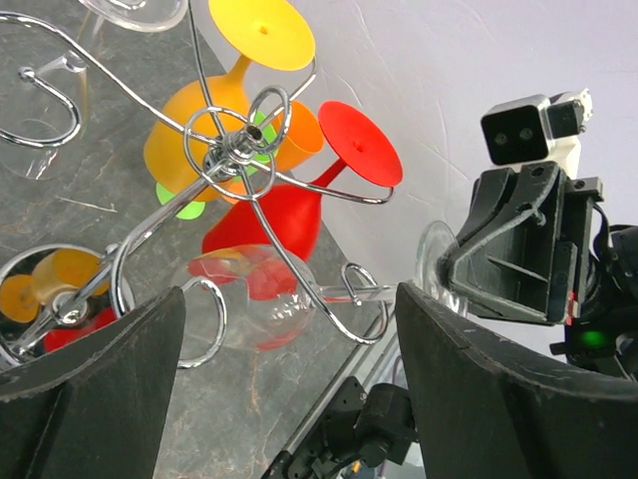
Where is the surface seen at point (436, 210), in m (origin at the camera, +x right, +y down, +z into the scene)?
(0.196, -0.049, 0.736)

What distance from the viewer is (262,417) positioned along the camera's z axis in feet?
1.809

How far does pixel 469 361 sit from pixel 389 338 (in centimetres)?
73.8

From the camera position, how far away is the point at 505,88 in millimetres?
615

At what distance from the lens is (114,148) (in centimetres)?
54.6

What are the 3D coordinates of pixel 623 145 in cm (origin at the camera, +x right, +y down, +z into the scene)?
(39.7, -12.3, 57.7)

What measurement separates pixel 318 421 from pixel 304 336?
122mm

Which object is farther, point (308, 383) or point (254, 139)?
point (308, 383)

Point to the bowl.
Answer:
(253, 299)

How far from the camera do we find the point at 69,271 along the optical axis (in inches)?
16.94

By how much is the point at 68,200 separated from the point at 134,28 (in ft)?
1.128

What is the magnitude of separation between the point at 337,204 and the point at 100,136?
17.03 inches

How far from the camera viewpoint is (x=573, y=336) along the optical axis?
346 mm

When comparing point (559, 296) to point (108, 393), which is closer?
point (108, 393)

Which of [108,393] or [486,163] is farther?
[486,163]

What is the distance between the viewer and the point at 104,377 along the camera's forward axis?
8.1 centimetres

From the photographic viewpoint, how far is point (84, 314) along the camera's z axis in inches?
16.59

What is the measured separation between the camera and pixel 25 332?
38.3 cm
